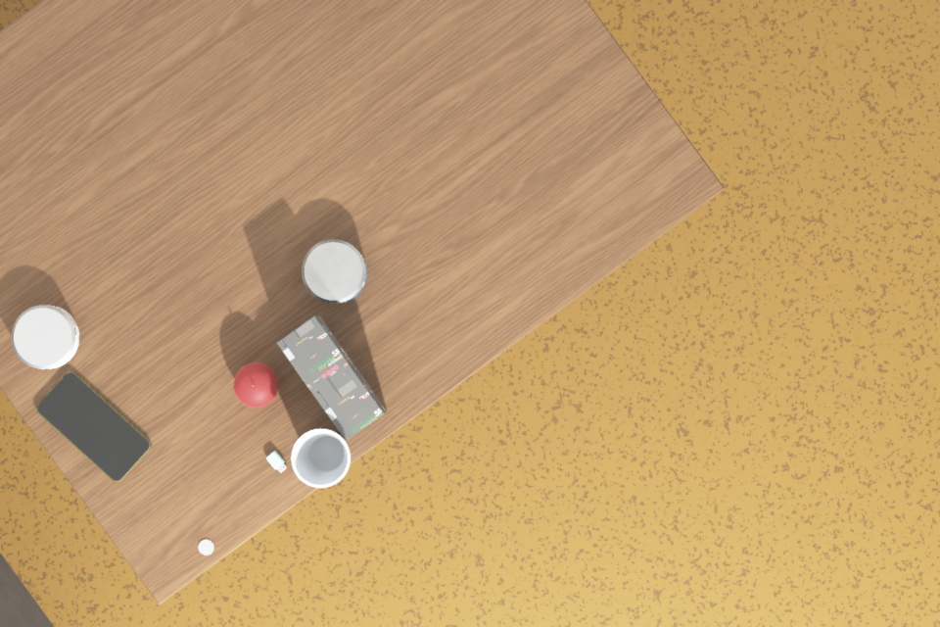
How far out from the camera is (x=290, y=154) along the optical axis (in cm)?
261.8

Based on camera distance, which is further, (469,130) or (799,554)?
(799,554)

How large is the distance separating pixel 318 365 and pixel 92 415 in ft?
1.073

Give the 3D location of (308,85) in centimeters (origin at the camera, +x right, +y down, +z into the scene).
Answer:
(-21.6, -30.5, 261.9)

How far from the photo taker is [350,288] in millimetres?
2580

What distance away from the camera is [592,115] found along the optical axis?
261.8cm

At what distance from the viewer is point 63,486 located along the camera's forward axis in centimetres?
322.9

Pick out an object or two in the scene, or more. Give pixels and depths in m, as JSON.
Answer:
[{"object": "cup", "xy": [320, 458], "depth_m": 2.609}, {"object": "phone", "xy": [94, 426], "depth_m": 2.606}]

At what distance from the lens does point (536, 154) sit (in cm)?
261.7

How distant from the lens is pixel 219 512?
2.612 meters

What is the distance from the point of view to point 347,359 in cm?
255.1

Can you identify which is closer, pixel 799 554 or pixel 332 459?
pixel 332 459

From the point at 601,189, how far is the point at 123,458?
733mm

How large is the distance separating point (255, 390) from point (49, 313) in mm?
293

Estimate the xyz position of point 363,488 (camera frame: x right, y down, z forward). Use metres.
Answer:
(-0.176, 0.289, 3.228)

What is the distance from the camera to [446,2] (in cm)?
262.0

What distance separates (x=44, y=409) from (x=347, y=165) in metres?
0.519
